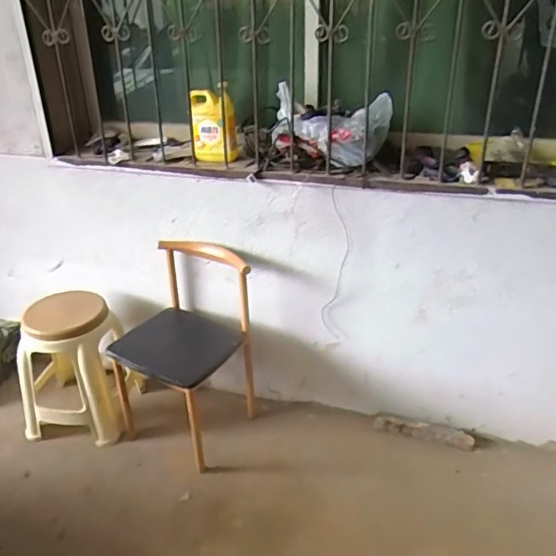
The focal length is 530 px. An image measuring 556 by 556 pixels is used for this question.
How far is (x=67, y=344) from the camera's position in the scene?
5.657ft

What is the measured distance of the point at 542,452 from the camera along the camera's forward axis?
1.747 metres

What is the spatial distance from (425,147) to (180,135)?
82.3 centimetres

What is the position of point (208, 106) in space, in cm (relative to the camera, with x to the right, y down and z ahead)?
(-22.5, -55.5, 172.0)

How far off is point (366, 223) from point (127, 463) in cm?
112.2

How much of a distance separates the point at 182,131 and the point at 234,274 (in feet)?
1.716

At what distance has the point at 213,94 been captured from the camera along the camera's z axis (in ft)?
5.541

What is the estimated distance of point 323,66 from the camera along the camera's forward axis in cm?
159.1

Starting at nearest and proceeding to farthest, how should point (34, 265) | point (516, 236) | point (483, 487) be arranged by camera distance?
point (516, 236), point (483, 487), point (34, 265)

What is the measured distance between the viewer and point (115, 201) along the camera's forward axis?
1854 millimetres

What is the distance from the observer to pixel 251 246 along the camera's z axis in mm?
1751

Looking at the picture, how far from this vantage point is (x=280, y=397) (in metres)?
2.008

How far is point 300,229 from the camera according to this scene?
5.551 feet

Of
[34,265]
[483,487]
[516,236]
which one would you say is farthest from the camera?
[34,265]

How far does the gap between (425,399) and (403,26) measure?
1183 millimetres

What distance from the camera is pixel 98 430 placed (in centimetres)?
189.3

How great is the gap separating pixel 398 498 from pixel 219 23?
1.789 m

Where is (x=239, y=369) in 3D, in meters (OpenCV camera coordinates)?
(-0.162, 0.381, 2.222)

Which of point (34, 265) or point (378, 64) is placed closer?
point (378, 64)

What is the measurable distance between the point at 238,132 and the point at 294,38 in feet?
1.097

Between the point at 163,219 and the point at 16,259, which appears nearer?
the point at 163,219

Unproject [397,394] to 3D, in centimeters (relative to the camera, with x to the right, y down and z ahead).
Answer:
(42.0, 40.8, 185.8)

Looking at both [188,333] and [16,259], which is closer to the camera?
[188,333]
